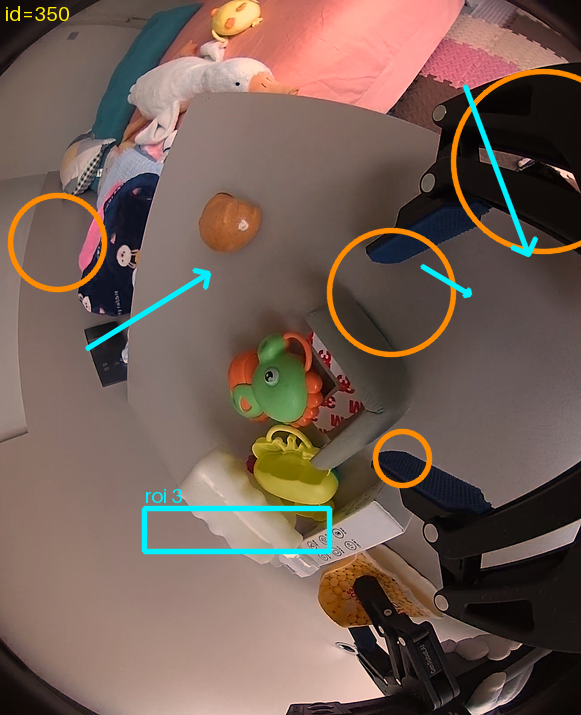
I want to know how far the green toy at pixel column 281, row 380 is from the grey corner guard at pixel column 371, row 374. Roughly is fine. Around 50 mm, point to point.
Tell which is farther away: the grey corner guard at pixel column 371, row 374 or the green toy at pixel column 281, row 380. The green toy is deeper.
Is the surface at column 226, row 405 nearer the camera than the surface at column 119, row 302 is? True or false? true
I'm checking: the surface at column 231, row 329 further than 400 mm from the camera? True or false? false
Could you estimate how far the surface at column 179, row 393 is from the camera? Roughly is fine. Maybe 272 mm.
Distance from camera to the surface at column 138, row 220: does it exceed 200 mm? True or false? true
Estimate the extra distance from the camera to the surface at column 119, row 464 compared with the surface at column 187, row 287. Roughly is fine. Around 127 mm deeper.
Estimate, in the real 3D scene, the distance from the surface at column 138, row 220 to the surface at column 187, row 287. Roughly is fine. Around 288 mm, point to point.
